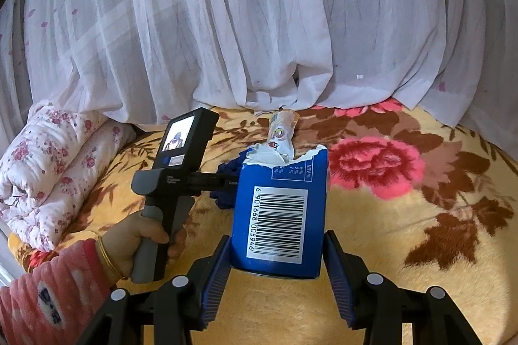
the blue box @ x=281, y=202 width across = 5 centimeters
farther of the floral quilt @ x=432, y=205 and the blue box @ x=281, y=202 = The floral quilt
